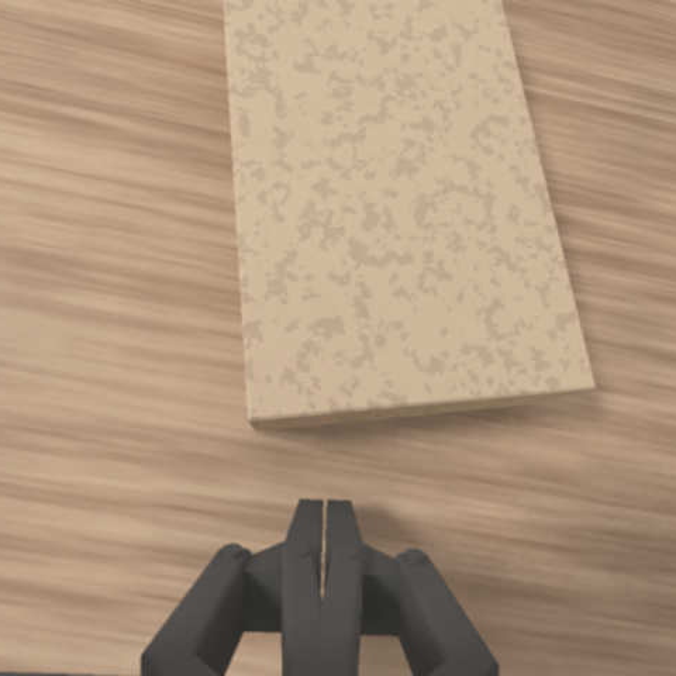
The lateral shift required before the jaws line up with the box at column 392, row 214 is 2.1 cm to the right.
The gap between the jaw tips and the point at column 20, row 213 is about 15.4 cm.
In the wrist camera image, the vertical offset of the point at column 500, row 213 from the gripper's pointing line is 9.4 cm up.
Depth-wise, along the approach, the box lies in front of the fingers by 1.1 cm.
